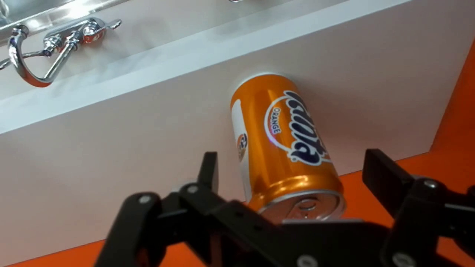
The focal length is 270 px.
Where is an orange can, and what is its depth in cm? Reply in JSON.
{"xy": [292, 184], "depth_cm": 13.3}
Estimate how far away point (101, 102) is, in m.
0.203
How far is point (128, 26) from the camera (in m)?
0.660
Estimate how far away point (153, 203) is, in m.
0.104
